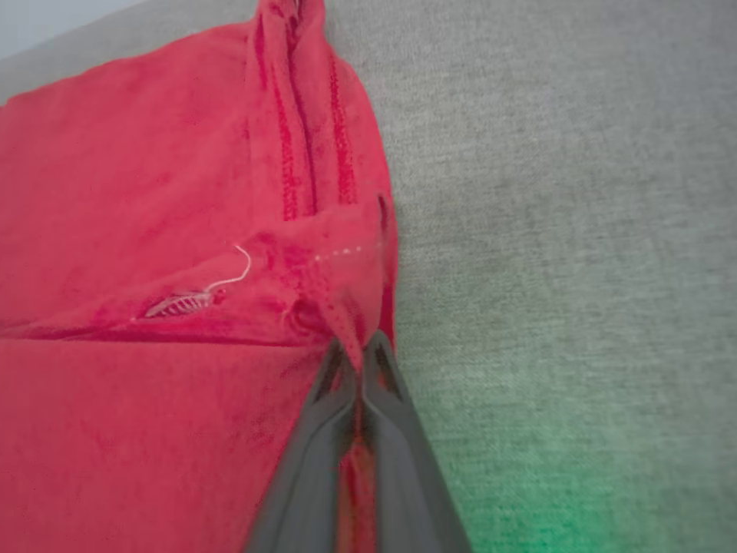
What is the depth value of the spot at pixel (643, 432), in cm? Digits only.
9

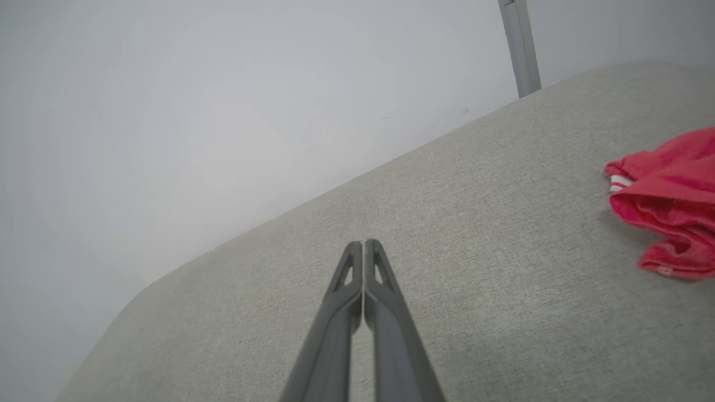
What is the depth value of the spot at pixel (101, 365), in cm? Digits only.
43

